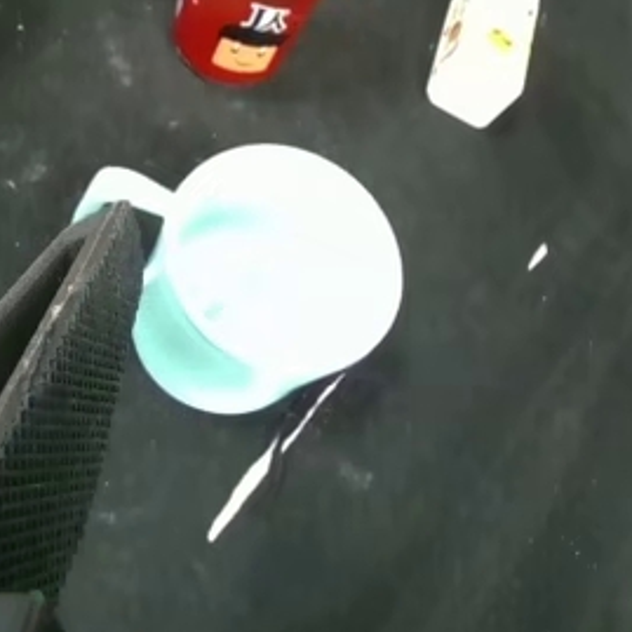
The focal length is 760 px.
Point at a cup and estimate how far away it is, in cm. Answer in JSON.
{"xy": [269, 280], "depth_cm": 23.6}
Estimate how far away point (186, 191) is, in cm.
23.5
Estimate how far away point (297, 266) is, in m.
0.242
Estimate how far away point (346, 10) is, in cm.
42.5
